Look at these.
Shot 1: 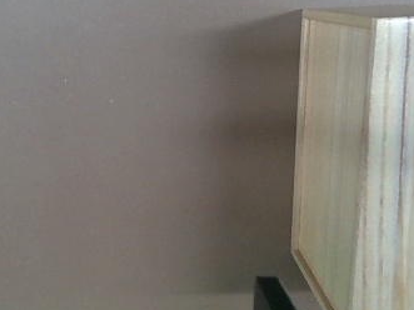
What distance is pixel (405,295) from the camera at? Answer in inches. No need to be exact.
Approximately 21 inches
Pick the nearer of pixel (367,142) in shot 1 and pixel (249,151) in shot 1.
Pixel (367,142) in shot 1
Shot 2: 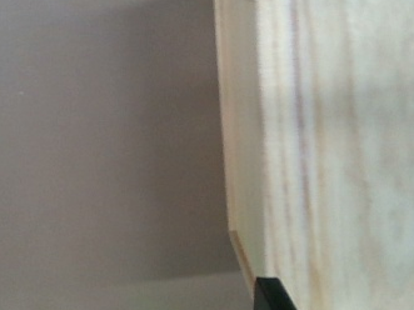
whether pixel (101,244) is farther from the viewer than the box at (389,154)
Yes
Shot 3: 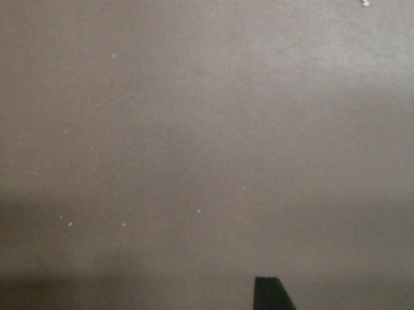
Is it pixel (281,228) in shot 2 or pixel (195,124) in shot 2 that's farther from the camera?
Pixel (195,124) in shot 2
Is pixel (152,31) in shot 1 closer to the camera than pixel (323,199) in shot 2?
No
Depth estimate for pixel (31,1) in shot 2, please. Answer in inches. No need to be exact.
Approximately 21 inches
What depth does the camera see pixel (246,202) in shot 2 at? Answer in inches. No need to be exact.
Approximately 21 inches
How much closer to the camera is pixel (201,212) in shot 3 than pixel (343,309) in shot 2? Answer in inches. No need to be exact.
8 inches
